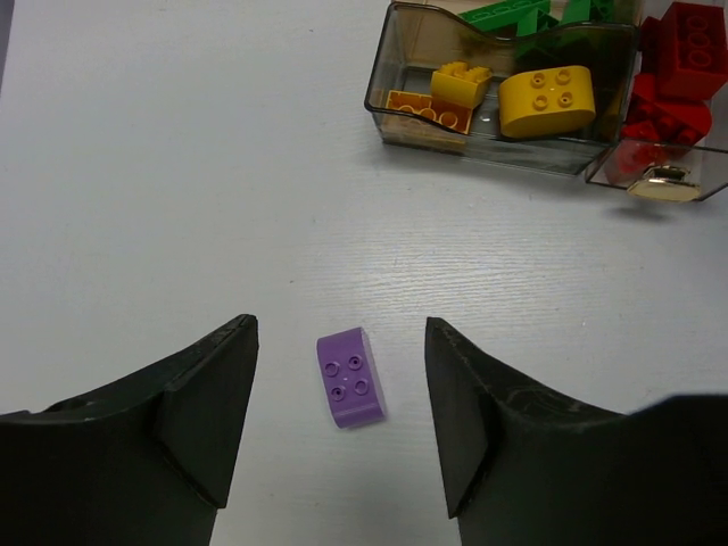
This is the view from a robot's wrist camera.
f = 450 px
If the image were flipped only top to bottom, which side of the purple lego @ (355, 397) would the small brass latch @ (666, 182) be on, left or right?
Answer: right
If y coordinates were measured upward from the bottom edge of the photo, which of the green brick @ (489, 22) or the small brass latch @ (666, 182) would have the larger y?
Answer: the green brick
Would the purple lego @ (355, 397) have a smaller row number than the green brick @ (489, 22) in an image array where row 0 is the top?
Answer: no
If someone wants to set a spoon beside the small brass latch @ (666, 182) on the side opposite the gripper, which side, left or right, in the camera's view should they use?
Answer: right
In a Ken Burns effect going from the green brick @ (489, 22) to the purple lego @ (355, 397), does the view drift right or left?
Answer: left
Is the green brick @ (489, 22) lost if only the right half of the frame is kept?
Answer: no
